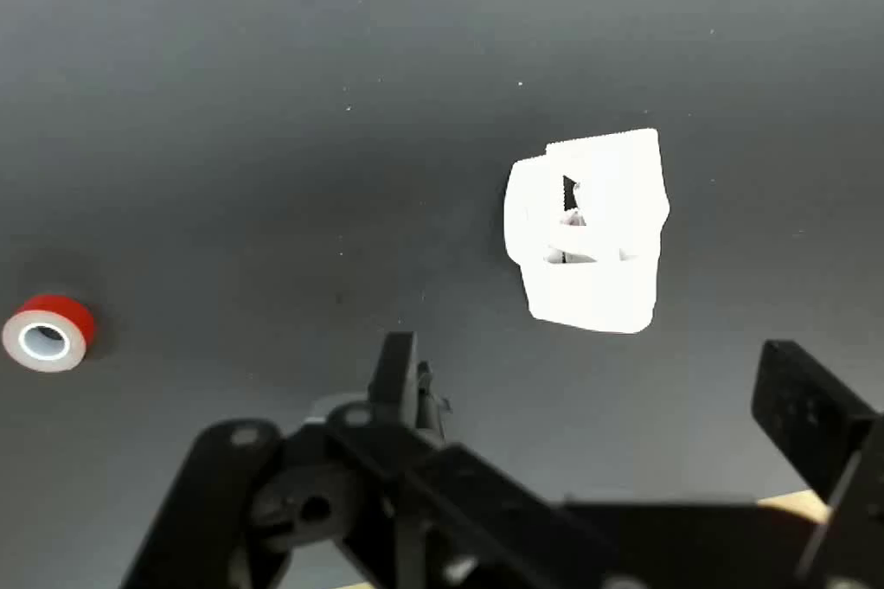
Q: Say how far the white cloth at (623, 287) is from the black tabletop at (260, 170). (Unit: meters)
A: about 0.271 m
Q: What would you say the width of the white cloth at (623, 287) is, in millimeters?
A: about 128 mm
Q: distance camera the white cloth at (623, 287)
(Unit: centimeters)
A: about 45.8 cm
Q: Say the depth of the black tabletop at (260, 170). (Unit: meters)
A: about 0.447 m
